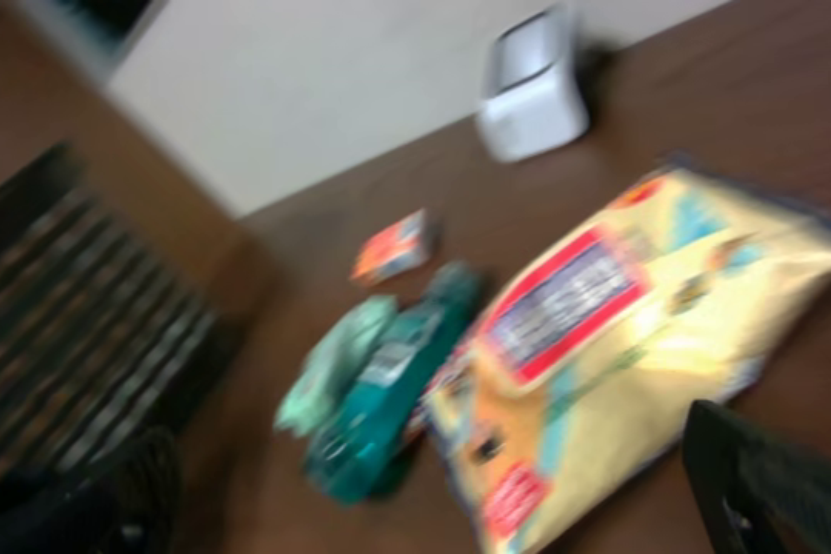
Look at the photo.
Question: Moving the chip bag at <633, 328> the greatest distance sideways to touch a side border, which border, right or left, would it touch?
Answer: Left.

Question: Which image half, right or left, should the arm drop a lid in so it is on the other side from the part of the chip bag at <633, 328>?
Answer: Left.

